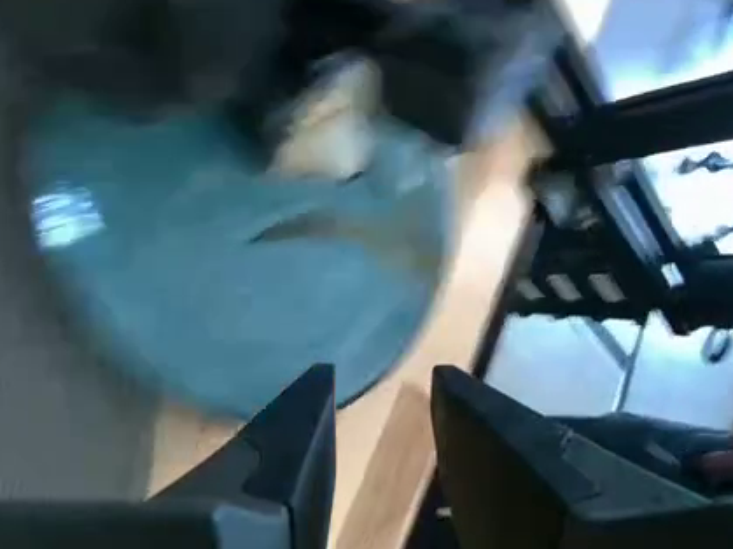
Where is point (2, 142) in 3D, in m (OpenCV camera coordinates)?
(-0.127, -0.046, 0.193)

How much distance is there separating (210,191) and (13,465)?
131mm

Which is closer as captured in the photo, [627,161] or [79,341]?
[79,341]

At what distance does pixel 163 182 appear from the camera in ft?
0.762

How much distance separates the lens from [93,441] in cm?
20.9

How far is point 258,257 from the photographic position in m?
0.262

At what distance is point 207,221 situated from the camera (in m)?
0.245

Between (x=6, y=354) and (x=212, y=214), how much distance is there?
9.8cm

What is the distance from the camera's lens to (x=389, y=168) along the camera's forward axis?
315mm

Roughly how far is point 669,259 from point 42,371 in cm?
52.8

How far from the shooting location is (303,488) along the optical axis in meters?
0.062

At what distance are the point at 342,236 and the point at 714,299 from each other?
0.409m

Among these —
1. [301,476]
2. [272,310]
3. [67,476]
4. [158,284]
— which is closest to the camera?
[301,476]

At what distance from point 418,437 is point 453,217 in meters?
0.137

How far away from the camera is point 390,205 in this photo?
0.321 meters

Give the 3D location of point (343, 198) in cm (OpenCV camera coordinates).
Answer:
(-1.2, -3.9, 29.7)

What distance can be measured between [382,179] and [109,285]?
156 mm

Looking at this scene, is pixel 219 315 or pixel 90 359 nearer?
pixel 90 359

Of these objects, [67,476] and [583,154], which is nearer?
[67,476]

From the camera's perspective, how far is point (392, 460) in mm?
316

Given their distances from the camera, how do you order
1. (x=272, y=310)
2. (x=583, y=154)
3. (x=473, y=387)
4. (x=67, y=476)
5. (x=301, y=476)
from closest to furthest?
(x=301, y=476)
(x=473, y=387)
(x=67, y=476)
(x=272, y=310)
(x=583, y=154)

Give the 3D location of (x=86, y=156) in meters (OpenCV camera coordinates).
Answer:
(-0.107, -0.045, 0.212)

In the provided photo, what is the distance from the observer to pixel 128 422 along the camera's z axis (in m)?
0.218
